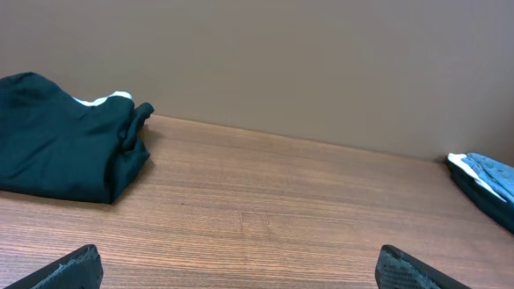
**Is the black garment at <50, 148> positioned to the left or right of the gripper in this frame?**
Left.

**Estimate how much forward motion is left before the fingertips come level with the black garment at <50, 148>. A rough figure will do.**
25 centimeters.

